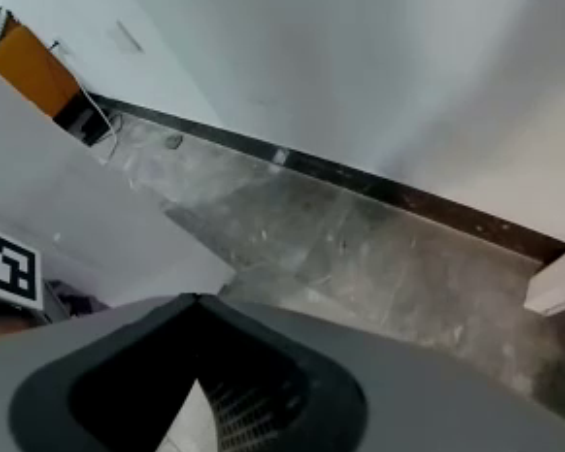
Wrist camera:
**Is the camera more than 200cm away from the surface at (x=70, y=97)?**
No

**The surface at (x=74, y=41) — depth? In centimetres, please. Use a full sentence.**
From the viewpoint of this photo, the surface at (x=74, y=41) is 61.3cm away.

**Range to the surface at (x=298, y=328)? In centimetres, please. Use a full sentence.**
The surface at (x=298, y=328) is at a depth of 9.3cm.

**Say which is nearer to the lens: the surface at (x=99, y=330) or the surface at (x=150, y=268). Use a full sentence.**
In the comparison between the surface at (x=99, y=330) and the surface at (x=150, y=268), the closer to the camera is the surface at (x=99, y=330).

